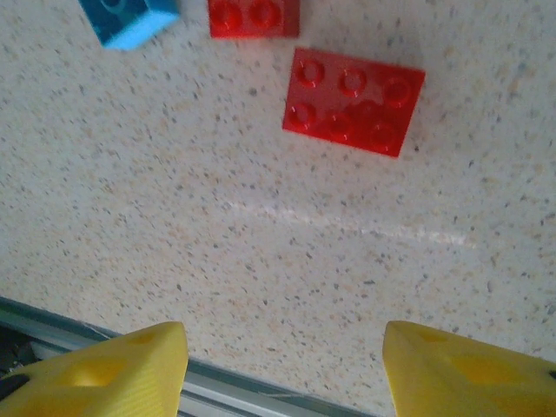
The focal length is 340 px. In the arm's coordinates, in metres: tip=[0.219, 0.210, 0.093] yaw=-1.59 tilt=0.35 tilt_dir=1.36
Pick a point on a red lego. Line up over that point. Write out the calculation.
Red lego: pixel (356, 103)
Where the gripper would land: (341, 218)
Error right in the picture ≈ 0.006 m
Error up in the picture ≈ 0.057 m
Picture right, in the arm's axes = (cos(yaw), sin(yaw)) = (cos(-1.59), sin(-1.59)) = (-0.019, -1.000)
Picture up, in the arm's axes = (-sin(yaw), cos(yaw)) = (1.000, -0.019)
Move = error right * picture right + error up * picture up = 0.006 * (-0.019, -1.000) + 0.057 * (1.000, -0.019) = (0.057, -0.007) m
Target = tip + move = (0.219, 0.210) + (0.057, -0.007) = (0.276, 0.203) m
Length of the move = sqrt(0.057^2 + (-0.007)^2) = 0.057 m
Lined up before moving (within 0.02 m)? 0.057 >= 0.02, so no
